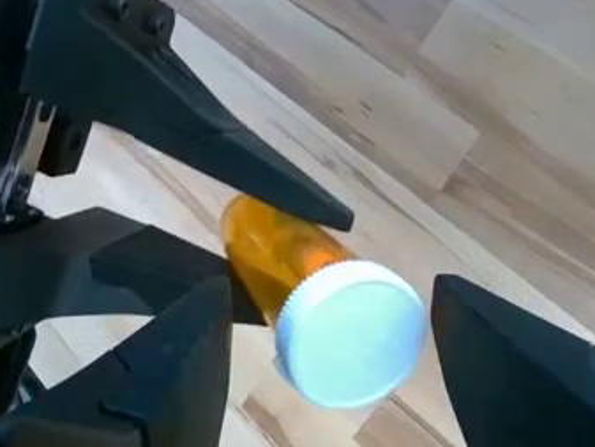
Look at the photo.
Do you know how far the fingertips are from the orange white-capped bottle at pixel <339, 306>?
4 millimeters
